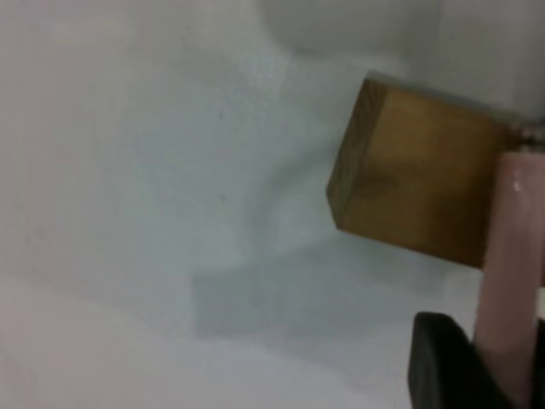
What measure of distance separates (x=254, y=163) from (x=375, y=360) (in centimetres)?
7.4

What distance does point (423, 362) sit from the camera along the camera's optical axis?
4.42 inches

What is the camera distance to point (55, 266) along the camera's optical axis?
0.159 m

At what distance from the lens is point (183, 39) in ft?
0.460

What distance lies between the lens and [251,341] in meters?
0.165

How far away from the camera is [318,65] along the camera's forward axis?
141 mm

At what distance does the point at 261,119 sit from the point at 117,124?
0.041 metres

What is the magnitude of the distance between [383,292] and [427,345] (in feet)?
0.169

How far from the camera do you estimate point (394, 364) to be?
16.7cm

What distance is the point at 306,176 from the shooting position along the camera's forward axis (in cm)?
15.0

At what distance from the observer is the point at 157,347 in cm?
16.6

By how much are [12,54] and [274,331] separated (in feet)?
0.361

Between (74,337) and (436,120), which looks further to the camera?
(74,337)

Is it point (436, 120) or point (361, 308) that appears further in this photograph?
point (361, 308)

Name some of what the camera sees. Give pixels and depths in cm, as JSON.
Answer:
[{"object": "pink spoon", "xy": [512, 273], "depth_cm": 10.1}]

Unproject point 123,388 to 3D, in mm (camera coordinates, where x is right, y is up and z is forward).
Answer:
(-47, -59, 171)

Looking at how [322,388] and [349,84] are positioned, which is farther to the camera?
[322,388]

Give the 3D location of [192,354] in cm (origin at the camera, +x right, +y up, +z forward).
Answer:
(-2.4, -4.7, 16.7)
